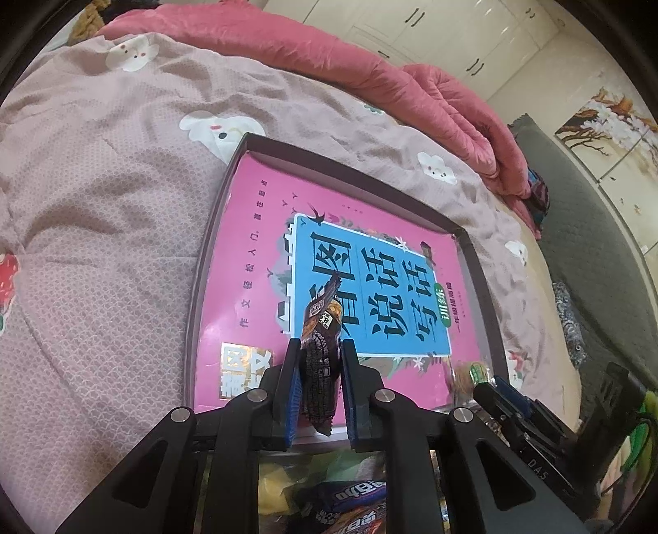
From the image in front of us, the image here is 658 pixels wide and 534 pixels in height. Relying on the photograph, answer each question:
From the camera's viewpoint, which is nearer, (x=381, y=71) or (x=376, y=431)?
(x=376, y=431)

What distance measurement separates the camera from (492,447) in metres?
0.048

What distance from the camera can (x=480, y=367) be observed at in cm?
20.1

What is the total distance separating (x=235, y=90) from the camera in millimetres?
226

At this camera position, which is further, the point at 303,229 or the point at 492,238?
the point at 492,238

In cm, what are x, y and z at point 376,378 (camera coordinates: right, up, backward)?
(2.0, -3.7, -9.0)

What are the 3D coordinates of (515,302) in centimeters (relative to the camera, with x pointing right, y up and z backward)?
(33.1, -3.6, -34.8)

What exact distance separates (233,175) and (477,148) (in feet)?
2.762

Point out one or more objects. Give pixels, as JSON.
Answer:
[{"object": "shallow box", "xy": [477, 255]}, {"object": "grey headboard", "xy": [588, 230]}]

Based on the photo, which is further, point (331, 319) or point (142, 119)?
point (142, 119)

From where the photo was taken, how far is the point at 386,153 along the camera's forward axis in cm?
32.2

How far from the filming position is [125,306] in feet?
0.360

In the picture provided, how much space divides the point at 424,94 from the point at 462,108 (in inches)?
10.78

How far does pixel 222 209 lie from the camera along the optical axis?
0.539 feet

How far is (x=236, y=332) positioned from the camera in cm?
14.1

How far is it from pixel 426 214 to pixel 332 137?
0.502ft

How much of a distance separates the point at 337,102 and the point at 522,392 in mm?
536

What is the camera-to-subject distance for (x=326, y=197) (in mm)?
234
